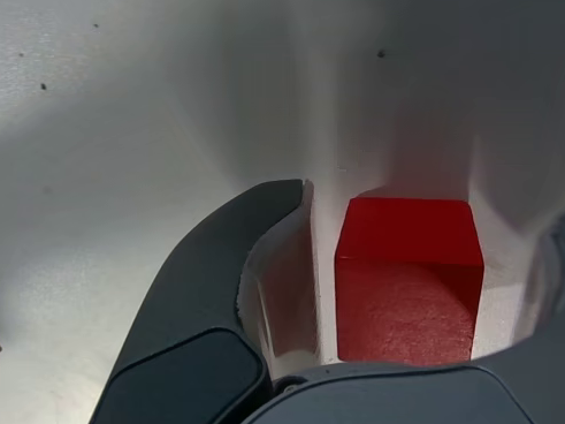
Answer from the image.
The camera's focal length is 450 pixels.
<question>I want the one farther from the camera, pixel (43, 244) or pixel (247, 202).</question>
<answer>pixel (43, 244)</answer>
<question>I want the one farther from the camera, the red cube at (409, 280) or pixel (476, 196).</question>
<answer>pixel (476, 196)</answer>
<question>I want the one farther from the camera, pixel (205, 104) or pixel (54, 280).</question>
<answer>pixel (54, 280)</answer>
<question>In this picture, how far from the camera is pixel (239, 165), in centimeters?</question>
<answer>16.1 centimetres</answer>
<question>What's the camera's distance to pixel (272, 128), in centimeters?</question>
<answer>15.1 centimetres</answer>
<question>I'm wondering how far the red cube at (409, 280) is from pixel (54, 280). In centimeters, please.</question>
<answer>17.5 centimetres</answer>
